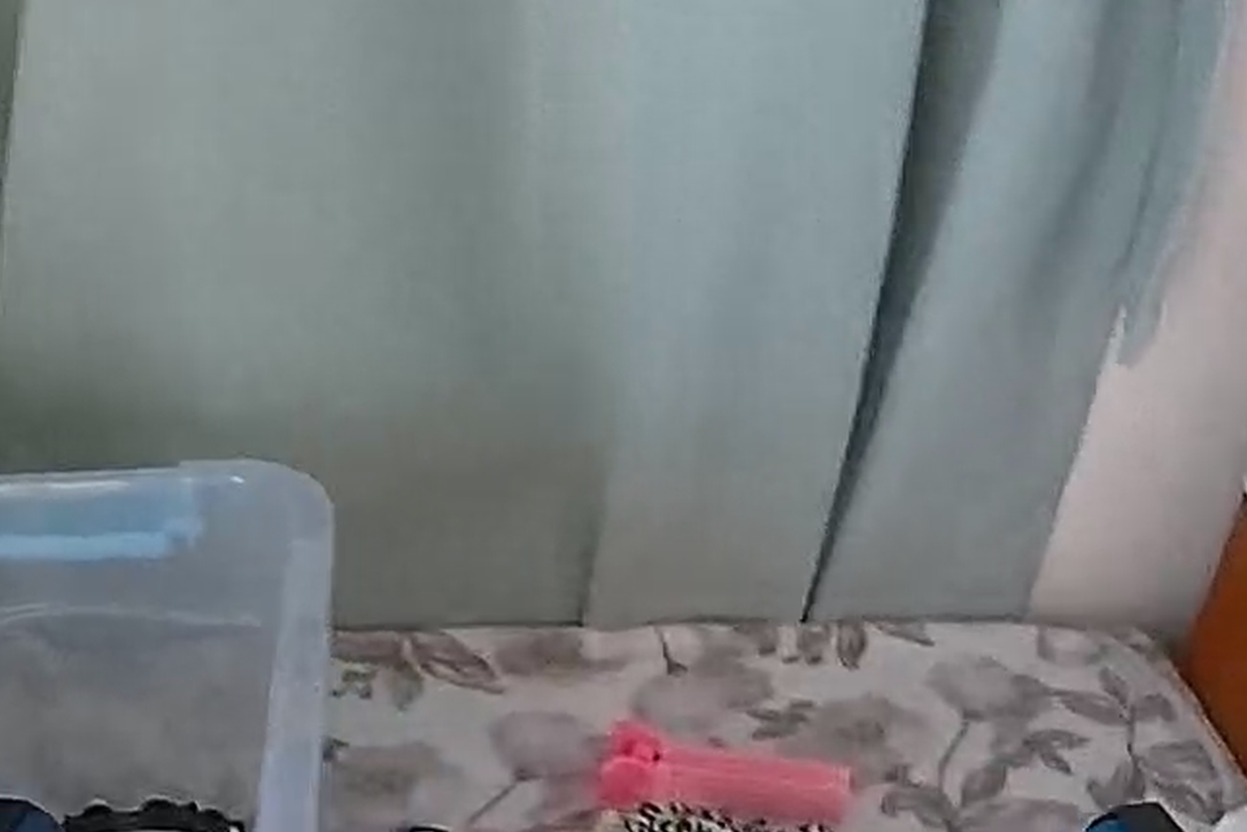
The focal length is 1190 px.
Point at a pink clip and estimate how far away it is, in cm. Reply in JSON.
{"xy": [640, 761], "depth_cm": 50.1}
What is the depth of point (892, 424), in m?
0.516
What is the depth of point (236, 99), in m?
0.404
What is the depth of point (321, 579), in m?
0.367
